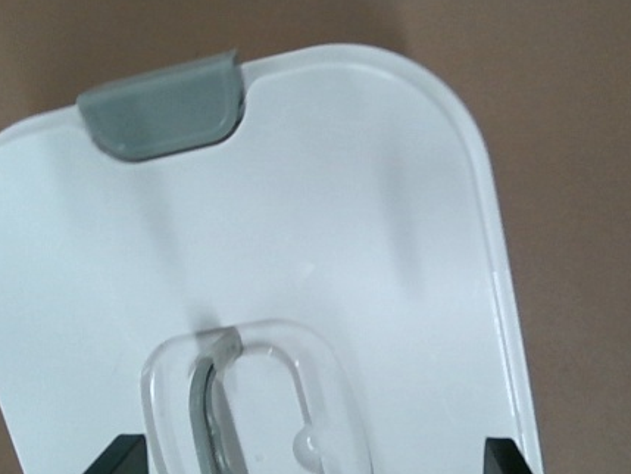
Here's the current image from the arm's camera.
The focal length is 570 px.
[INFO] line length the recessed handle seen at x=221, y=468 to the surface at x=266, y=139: 13.8 cm
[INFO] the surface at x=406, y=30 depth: 34.9 cm
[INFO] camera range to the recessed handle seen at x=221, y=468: 24.0 cm
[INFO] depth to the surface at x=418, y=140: 21.1 cm
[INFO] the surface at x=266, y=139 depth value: 21.9 cm
